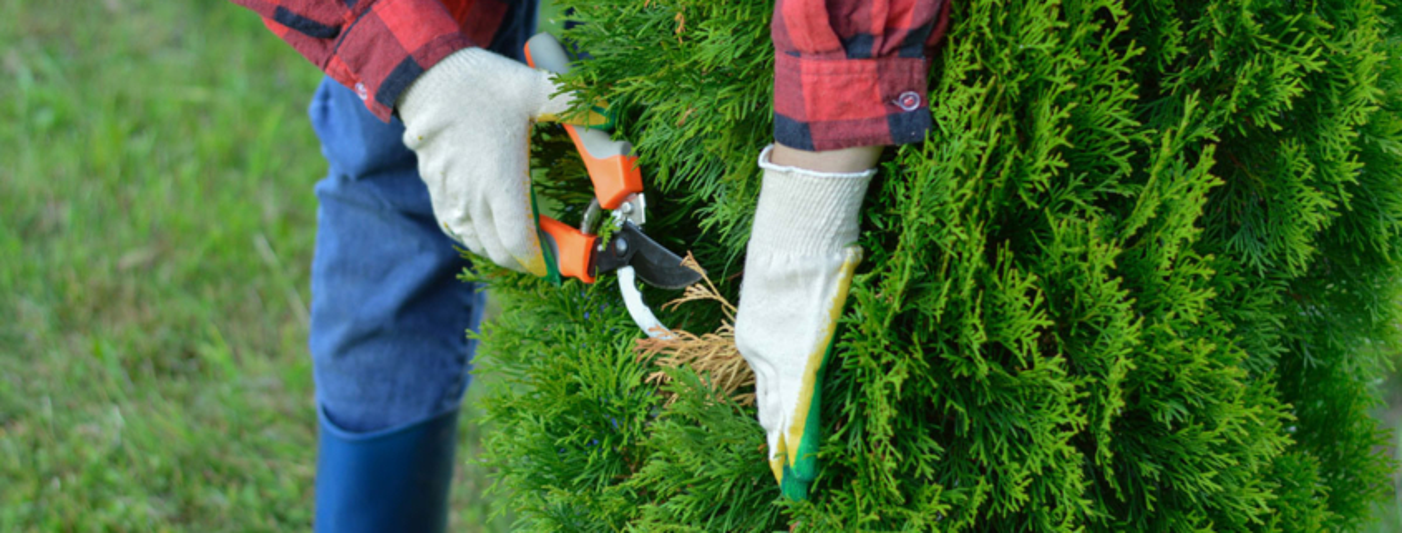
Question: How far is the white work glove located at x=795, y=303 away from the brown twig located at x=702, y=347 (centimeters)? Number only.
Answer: 11.2

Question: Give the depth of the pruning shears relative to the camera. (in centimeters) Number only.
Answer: 98.0

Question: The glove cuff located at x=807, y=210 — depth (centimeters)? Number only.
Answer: 83.4

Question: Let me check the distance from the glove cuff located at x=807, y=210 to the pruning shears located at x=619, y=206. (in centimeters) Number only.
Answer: 19.2

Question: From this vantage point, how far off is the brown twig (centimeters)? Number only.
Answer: 95.0

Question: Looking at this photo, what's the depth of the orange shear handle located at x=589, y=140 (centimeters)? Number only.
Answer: 97.6

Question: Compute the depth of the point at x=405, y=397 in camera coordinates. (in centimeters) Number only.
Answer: 134.3

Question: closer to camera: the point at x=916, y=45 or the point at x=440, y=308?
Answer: point at x=916, y=45

